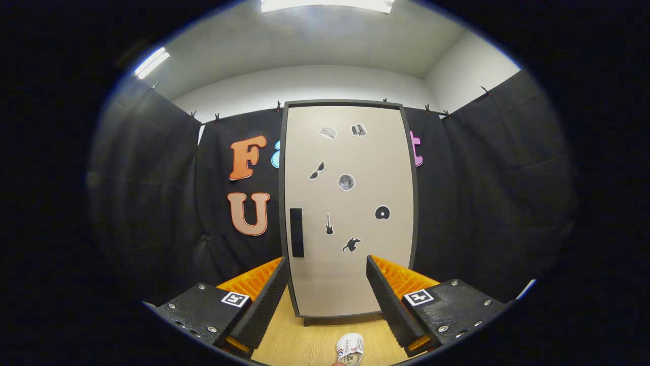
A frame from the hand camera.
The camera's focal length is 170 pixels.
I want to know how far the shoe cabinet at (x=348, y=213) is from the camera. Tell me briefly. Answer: In this image, the depth of the shoe cabinet at (x=348, y=213) is roughly 45.0 centimeters.
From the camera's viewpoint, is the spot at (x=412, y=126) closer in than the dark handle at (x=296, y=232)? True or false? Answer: False
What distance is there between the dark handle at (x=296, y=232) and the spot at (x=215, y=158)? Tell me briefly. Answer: The distance of the dark handle at (x=296, y=232) from the spot at (x=215, y=158) is about 96.5 centimeters.
